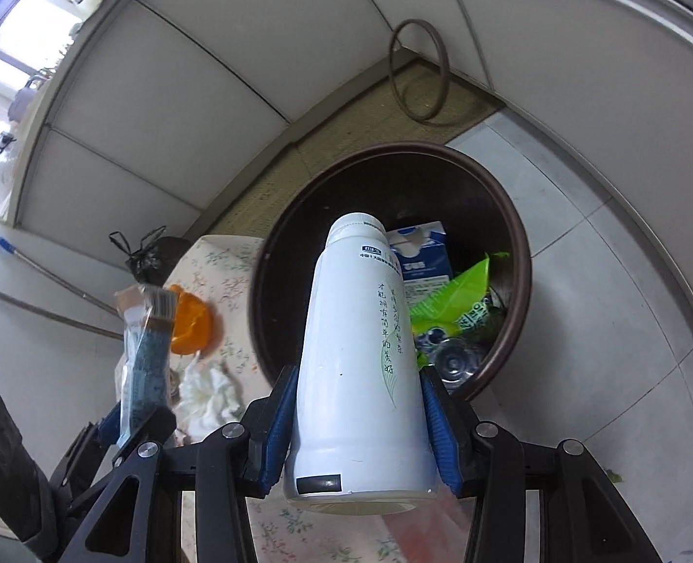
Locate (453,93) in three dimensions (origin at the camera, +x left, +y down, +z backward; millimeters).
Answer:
(-260, -478, -613)

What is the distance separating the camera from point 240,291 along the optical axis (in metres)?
0.36

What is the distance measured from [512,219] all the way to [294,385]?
17.3 centimetres

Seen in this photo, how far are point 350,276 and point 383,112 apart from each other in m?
0.76

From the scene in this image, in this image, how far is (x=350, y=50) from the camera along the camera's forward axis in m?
0.64

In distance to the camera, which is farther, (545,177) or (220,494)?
(545,177)

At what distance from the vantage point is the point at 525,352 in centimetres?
38.1

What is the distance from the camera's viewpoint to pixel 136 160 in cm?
65.5

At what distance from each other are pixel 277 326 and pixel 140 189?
2.551 ft

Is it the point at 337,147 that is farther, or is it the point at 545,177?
the point at 337,147

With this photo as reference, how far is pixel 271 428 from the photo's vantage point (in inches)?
3.00

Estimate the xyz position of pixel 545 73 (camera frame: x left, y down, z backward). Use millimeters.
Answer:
(-268, -295, -272)

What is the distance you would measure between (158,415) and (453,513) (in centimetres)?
37.3

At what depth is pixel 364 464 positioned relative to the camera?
7.0cm

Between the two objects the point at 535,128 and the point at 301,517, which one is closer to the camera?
the point at 301,517

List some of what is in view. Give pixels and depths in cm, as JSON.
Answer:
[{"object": "white bottle", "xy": [361, 359], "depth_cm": 9.5}, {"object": "bin", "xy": [517, 266], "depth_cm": 17.2}]

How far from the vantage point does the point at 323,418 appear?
83 mm

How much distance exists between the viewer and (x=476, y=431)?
2.73 inches
